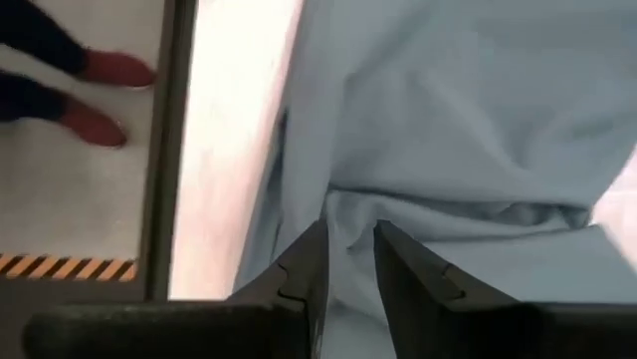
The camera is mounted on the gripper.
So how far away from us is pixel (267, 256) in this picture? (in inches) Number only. 8
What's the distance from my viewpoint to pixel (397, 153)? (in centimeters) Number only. 21
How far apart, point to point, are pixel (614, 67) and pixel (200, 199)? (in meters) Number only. 0.29
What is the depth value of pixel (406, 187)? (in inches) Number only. 8
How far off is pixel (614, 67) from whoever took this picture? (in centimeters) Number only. 22
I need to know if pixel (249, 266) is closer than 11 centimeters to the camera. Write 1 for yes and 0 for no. 0
